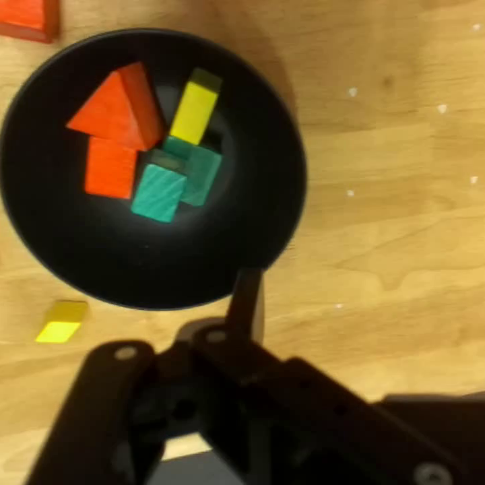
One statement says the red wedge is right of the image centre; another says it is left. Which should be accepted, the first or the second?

the second

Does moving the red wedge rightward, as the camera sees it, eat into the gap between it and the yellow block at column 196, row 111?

yes

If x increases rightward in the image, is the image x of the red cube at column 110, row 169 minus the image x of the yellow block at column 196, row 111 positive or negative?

negative

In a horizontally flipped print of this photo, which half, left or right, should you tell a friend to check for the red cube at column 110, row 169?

right

